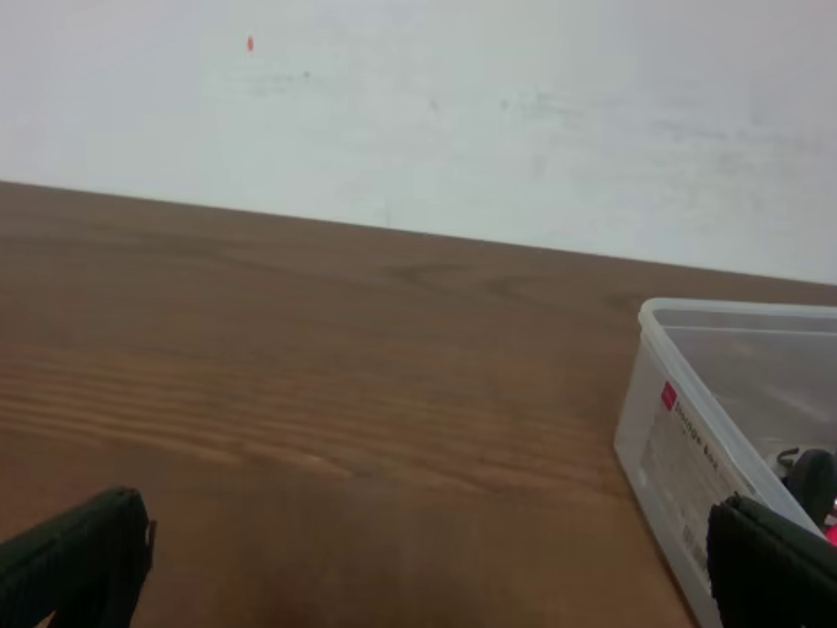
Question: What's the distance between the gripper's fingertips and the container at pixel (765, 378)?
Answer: Approximately 13.5 inches.

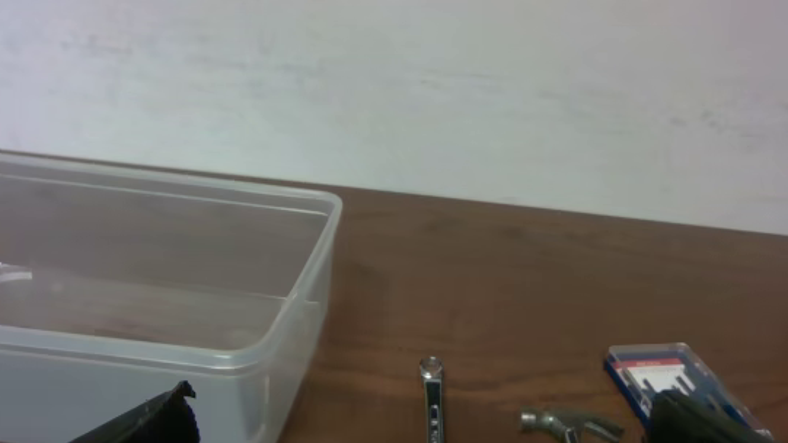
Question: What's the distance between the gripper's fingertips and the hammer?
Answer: Approximately 9.5 inches.

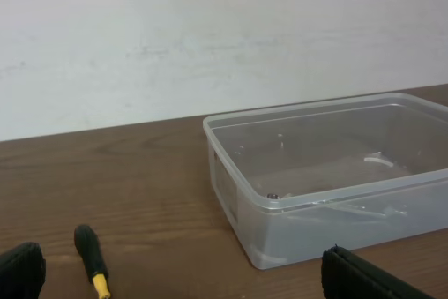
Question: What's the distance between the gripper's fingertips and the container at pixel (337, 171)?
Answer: Approximately 15.7 inches.

